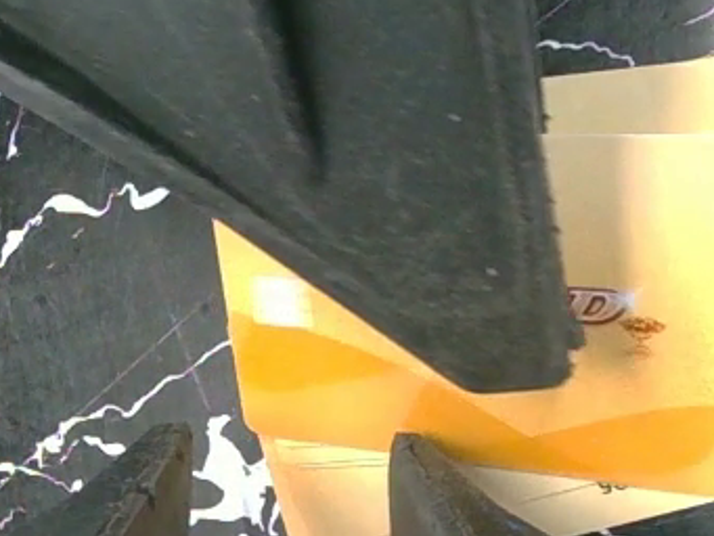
Q1. Where along the depth axis is the surface at column 164, row 459, counting from the camera? Measure in inches. Just the number.
A1. 4.8

Q2. The surface at column 689, row 392 and the surface at column 86, row 17: which is further from the camera?
A2. surface at column 689, row 392

Q3. How far away does the surface at column 292, row 9 sit from the point where this was shot? Measure in inches. Just the number.
A3. 3.4

